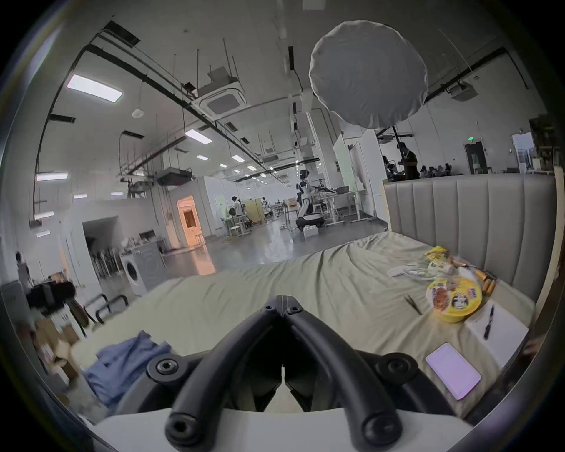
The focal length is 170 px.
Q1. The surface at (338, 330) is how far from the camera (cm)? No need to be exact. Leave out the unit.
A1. 39

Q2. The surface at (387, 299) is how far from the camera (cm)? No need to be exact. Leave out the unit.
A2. 41

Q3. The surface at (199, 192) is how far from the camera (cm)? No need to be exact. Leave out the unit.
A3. 649

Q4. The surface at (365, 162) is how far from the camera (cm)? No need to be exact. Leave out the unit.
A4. 283

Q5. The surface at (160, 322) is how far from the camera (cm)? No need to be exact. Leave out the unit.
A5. 67

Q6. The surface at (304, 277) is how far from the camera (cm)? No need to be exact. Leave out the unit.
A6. 73

